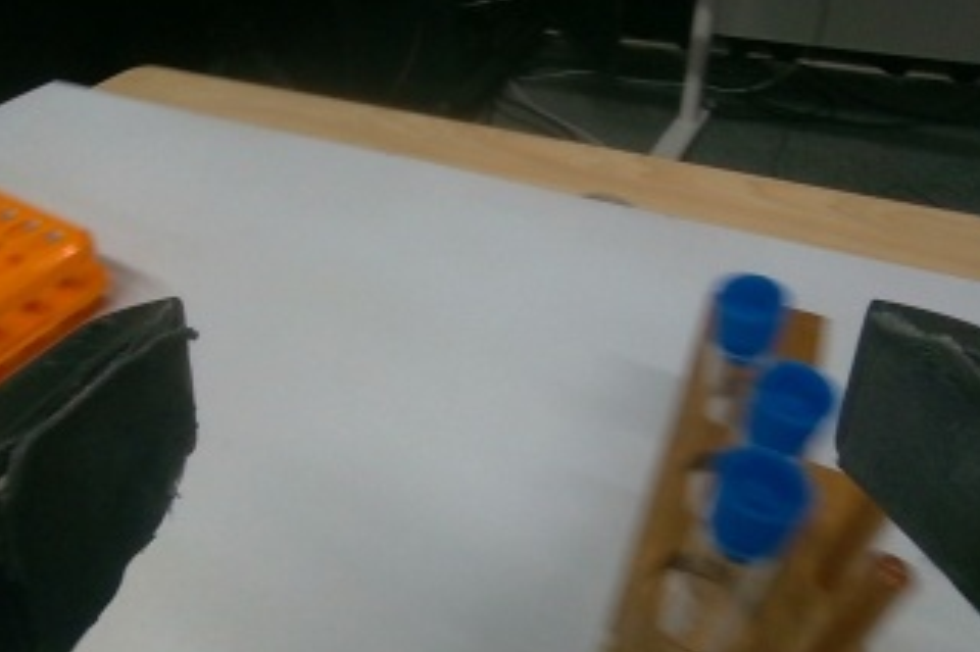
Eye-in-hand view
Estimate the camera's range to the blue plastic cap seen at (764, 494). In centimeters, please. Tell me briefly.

Roughly 11.7 cm.

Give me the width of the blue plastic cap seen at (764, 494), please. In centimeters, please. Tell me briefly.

Best guess: 1.4 cm.

